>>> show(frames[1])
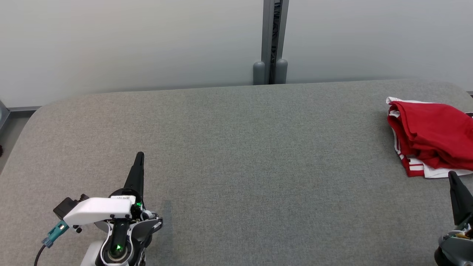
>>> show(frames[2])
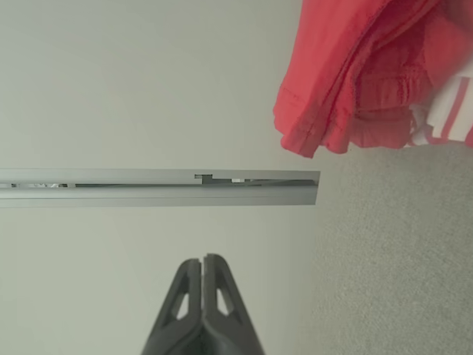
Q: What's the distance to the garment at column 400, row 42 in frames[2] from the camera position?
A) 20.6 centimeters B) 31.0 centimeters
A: A) 20.6 centimeters
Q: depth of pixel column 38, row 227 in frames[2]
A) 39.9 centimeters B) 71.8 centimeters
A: B) 71.8 centimeters
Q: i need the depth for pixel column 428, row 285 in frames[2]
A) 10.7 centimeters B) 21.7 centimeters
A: B) 21.7 centimeters
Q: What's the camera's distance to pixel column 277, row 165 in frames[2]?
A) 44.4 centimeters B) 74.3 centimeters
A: B) 74.3 centimeters
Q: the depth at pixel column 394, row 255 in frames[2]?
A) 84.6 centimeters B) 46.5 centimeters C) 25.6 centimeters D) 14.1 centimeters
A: C) 25.6 centimeters
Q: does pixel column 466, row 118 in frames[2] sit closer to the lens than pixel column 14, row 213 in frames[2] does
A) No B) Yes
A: B) Yes
